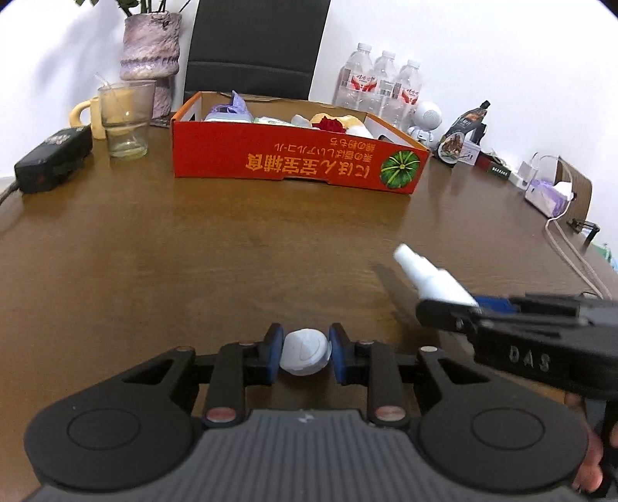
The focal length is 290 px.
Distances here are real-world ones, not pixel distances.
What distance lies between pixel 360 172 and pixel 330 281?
0.611 ft

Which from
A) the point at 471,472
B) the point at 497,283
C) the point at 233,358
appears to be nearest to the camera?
the point at 471,472

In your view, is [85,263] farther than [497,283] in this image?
No

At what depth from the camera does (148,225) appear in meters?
0.228

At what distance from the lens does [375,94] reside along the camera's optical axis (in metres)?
0.589

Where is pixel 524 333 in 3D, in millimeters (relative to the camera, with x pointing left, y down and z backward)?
(-91, 31, -94)

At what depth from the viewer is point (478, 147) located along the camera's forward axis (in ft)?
2.292

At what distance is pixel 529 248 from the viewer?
1.202 feet

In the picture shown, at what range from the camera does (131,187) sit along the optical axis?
272 millimetres

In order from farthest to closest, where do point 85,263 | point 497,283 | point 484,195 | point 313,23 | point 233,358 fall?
1. point 484,195
2. point 313,23
3. point 497,283
4. point 85,263
5. point 233,358

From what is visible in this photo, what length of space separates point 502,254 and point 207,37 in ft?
2.010

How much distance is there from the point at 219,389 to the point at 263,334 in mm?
101

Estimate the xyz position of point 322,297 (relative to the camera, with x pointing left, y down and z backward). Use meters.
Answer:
(-0.010, 0.026, -0.206)

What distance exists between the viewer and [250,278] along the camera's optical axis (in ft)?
0.675

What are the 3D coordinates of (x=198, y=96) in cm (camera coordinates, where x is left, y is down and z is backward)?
(17.6, -26.3, -38.7)

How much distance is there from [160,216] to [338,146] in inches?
8.20

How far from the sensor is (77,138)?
0.275 metres

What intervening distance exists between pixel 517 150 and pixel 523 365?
1.025 m

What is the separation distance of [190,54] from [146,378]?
57.2 centimetres

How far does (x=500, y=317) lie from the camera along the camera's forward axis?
0.363ft

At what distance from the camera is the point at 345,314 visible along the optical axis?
197mm

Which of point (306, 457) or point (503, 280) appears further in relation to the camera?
point (503, 280)

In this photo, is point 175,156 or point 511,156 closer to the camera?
point 175,156
